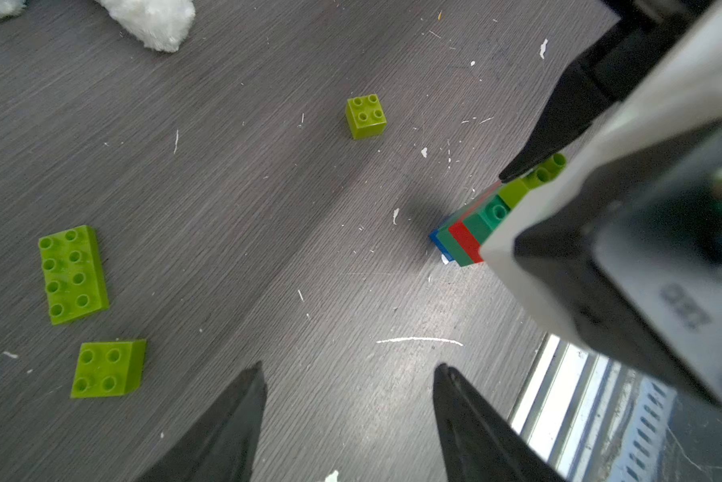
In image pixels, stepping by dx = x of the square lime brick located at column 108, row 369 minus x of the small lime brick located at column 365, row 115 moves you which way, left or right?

left

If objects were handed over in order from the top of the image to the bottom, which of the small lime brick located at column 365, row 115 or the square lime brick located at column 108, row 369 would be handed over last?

the square lime brick

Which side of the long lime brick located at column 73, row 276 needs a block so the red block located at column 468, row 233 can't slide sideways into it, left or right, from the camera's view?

right

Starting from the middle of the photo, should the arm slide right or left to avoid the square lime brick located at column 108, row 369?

right

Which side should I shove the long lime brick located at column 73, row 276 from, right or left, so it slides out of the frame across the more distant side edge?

left

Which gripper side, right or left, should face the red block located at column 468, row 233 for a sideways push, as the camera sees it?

right

